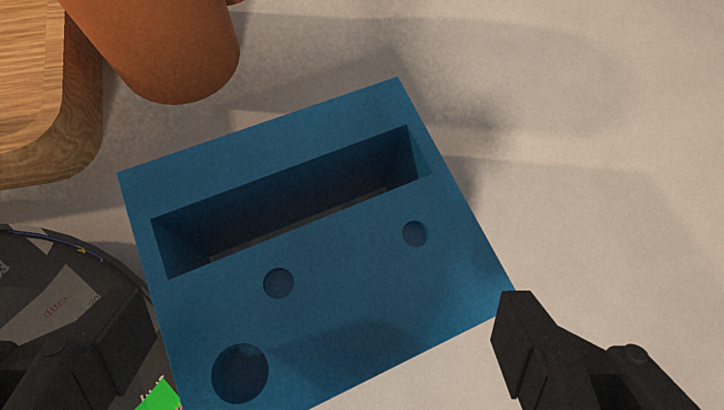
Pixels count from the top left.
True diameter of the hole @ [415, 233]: 1.0 centimeters
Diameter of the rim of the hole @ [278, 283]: 1.1 centimeters
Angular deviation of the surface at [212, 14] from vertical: 0 deg
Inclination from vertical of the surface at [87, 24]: 0 deg
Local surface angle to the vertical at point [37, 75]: 90 deg
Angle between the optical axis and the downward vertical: 19 deg
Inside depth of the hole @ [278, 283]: 0.5 centimeters
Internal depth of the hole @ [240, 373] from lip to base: 1.2 centimeters
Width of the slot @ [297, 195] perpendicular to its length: 2.4 centimeters
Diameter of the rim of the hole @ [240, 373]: 1.9 centimeters
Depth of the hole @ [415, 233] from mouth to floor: 0.4 centimeters
